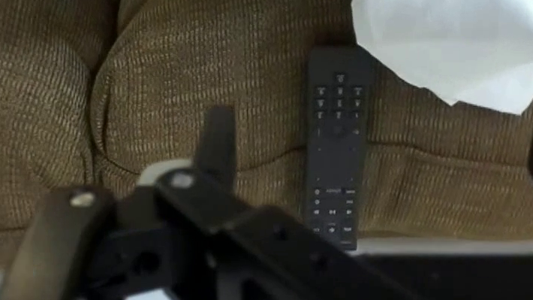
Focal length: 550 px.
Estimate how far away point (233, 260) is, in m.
0.09
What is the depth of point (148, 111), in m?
0.41
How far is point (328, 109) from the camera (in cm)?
39.9
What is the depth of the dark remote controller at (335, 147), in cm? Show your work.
Physical size ~ 4.3 cm
Opposite edges: (307, 147), (364, 148)
Size in pixels = sqrt((364 - 307)**2 + (148 - 147)**2) = 57 px
Distance = focal length * physical size / size in pixels = 550 * 4.3 / 57 = 41.5 cm
